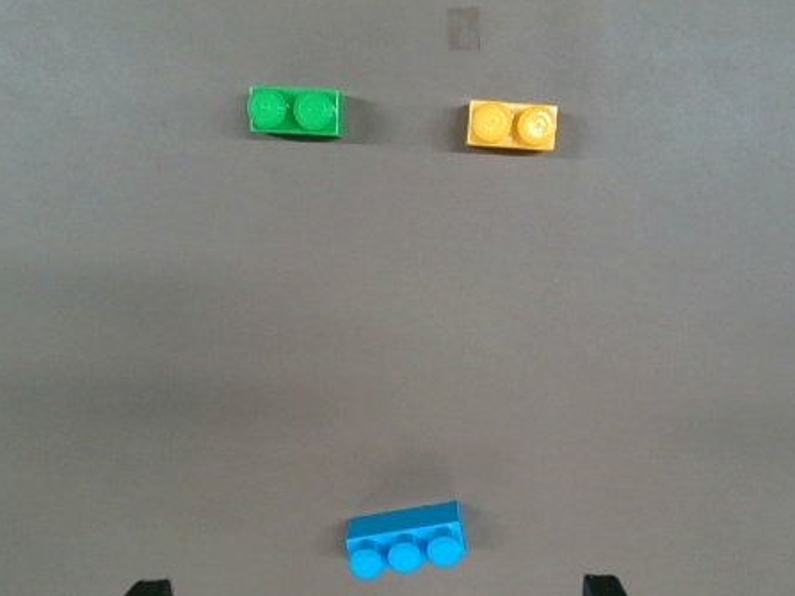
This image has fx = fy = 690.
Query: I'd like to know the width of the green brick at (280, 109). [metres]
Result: 0.031 m wide.
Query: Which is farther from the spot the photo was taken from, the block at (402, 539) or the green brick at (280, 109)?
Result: The block lies farther out.
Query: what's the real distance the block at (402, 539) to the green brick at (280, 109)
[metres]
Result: It comes to 0.341 m.
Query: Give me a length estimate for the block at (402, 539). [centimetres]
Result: My estimate is 9.5 cm.
